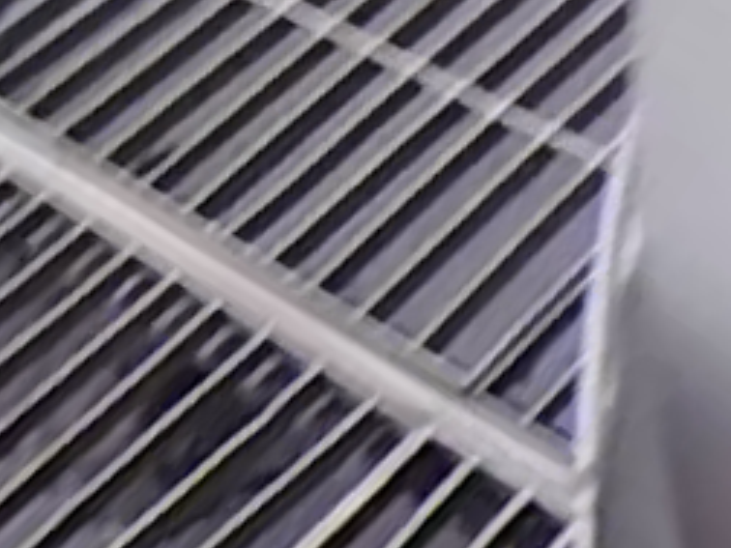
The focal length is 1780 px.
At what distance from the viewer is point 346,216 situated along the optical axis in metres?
1.253

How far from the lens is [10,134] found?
4.357 feet

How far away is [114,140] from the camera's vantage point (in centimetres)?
132.9

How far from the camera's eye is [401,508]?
1095mm

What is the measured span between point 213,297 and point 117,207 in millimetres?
119

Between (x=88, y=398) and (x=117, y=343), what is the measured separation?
0.149 ft

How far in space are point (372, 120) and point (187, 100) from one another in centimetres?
14.5

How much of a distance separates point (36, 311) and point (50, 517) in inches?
6.53

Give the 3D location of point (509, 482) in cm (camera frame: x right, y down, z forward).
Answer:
(8.8, 12.8, 108.8)

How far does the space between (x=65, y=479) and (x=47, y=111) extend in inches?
13.08

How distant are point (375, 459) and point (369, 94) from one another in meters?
0.331

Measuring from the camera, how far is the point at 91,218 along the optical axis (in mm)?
1255

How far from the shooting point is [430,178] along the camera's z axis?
1.266m

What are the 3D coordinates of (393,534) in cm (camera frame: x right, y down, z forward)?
(1.7, 16.0, 108.6)

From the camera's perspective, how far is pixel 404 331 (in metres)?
1.181

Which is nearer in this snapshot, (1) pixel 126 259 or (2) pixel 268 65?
(1) pixel 126 259

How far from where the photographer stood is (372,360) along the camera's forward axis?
3.828 ft

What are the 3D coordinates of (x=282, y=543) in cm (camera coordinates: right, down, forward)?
(-5.1, 16.5, 108.7)

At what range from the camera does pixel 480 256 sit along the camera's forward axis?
121.0 centimetres

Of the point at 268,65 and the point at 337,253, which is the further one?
the point at 268,65
